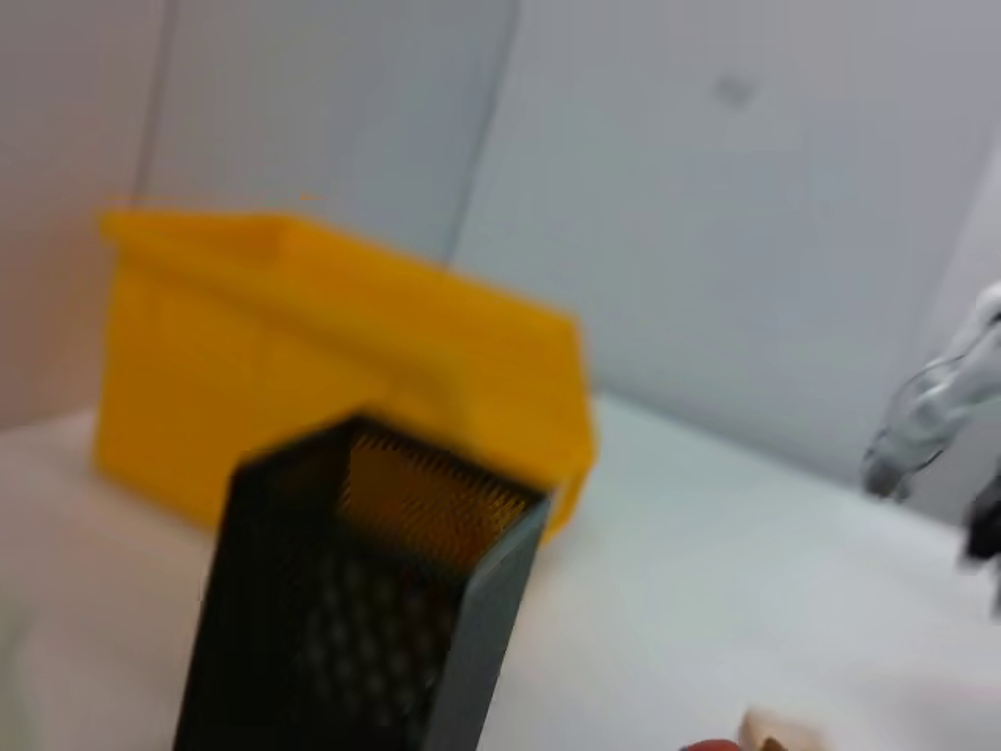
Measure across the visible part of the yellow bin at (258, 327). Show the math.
Actual span ≈ 23.0 cm
Opposite edges: (106, 365), (586, 381)
Span in pixels = √((586 - 106)² + (381 - 365)²) = 480 px
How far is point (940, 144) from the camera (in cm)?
74.1
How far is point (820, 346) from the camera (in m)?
0.801
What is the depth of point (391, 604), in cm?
24.1
